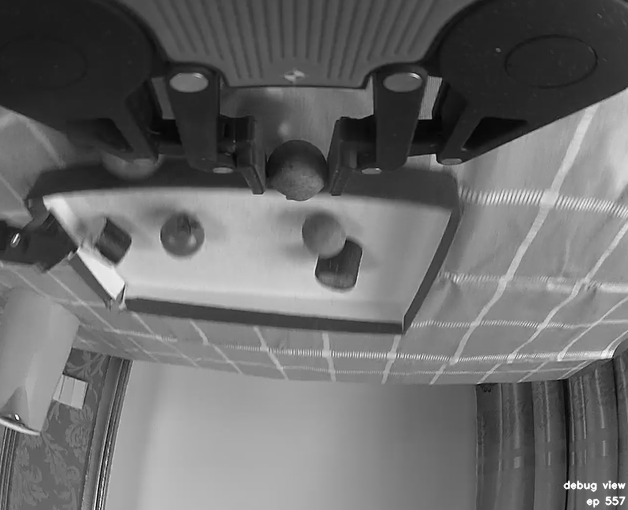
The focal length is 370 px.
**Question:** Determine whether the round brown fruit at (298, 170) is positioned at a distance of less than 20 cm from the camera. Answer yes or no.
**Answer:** Yes.

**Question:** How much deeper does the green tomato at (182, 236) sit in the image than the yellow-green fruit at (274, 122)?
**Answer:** About 8.9 cm.

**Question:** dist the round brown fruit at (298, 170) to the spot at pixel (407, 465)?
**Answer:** About 118.6 cm.

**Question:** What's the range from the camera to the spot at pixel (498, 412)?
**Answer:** About 109.6 cm.

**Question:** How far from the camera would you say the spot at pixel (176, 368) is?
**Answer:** About 108.1 cm.

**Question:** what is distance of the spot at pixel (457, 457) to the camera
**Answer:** About 105.2 cm.

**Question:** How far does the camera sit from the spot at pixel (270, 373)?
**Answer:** About 62.7 cm.

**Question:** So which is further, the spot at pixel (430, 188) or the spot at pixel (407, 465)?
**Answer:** The spot at pixel (407, 465).

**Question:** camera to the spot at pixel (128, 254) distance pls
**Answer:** About 32.4 cm.

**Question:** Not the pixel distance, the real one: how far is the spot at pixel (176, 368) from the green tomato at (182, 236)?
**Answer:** About 97.7 cm.

